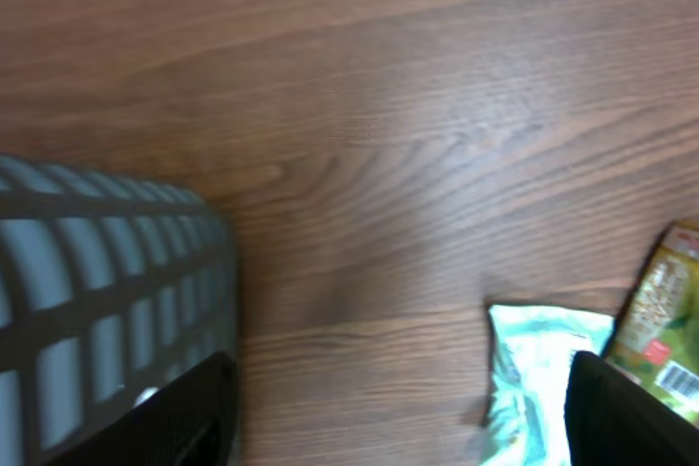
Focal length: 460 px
[request] Suppose the picture is spun 180°: on which side of the teal packet at (540, 333) does the barcode at (680, 382) land, right or left?
[A] right
[B] left
[reply] [B] left
[request] Poking the teal packet at (540, 333) so it moves toward the image's vertical centre line: left or right side?
[A] left
[B] right
[reply] [B] right
